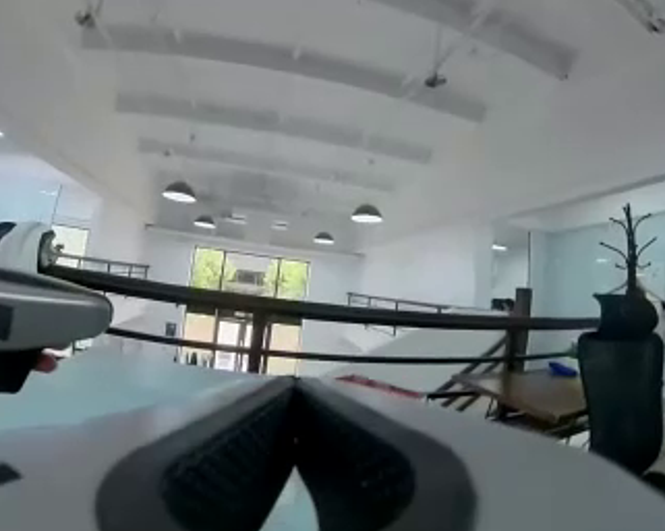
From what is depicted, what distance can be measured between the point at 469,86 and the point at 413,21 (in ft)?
4.32

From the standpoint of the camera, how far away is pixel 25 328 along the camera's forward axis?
12.6 cm

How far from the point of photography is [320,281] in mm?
6720

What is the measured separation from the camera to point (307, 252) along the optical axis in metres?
6.68

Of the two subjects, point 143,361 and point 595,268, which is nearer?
point 143,361

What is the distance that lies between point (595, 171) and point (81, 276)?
168.64 inches

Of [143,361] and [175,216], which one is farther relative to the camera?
[175,216]

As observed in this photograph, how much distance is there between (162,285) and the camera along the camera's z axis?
3.953ft

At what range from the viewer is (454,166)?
4.97 m

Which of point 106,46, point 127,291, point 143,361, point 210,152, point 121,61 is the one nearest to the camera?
point 143,361

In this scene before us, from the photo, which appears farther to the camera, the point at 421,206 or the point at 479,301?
the point at 421,206

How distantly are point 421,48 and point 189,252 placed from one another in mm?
5166

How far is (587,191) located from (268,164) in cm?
504.9

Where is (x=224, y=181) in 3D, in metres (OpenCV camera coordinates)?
(-2.164, -1.670, 5.925)

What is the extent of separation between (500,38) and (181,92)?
4274 mm

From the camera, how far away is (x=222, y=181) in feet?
19.41

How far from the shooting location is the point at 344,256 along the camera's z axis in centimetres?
690.8

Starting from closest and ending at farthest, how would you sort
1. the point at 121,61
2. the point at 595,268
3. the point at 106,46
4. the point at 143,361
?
1. the point at 143,361
2. the point at 106,46
3. the point at 121,61
4. the point at 595,268

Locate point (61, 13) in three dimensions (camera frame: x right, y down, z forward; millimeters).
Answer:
(-2859, -2608, 1982)

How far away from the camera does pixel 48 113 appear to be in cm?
257.1

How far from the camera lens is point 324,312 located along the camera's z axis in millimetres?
1383

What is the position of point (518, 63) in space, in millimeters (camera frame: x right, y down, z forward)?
(2194, -2243, 2910)

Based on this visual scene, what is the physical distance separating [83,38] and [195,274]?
4.34m
